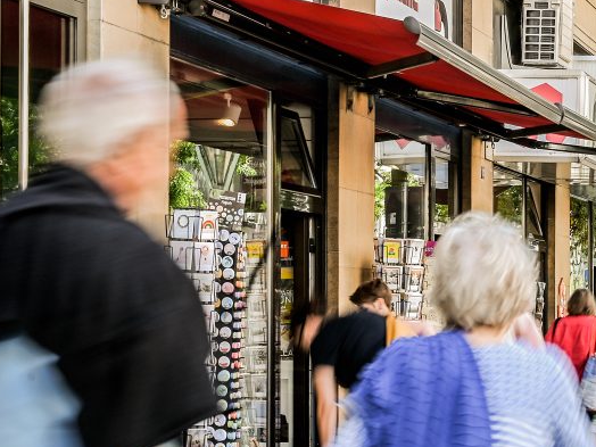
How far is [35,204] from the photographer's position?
2.99 m

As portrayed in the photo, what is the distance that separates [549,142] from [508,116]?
7.44ft

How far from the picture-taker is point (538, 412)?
11.9 feet

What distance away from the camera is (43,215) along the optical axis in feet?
9.72

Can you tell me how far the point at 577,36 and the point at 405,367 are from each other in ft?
57.1

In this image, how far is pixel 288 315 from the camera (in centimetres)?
1239

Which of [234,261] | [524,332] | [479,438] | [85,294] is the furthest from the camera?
[234,261]

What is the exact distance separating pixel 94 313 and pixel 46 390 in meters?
0.15

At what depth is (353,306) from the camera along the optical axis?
1260 cm

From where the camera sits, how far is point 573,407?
12.2 feet

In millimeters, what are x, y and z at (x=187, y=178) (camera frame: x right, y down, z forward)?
(-703, -291, 10532)

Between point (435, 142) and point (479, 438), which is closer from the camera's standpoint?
point (479, 438)

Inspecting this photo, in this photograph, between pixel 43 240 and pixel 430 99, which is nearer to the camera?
pixel 43 240

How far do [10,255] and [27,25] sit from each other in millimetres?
5144

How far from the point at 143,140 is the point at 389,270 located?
1098 cm

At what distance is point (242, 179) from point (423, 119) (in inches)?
167

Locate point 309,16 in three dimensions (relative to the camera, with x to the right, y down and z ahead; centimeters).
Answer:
(7, -123, 973)

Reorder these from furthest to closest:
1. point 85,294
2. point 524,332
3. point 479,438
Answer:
point 524,332
point 479,438
point 85,294

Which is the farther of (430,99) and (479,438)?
(430,99)

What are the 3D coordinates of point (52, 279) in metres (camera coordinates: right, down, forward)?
(-0.42, 0.10, 2.89)

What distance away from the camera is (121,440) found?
2.88m

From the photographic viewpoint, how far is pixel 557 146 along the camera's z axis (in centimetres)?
1667

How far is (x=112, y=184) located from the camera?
3141 mm
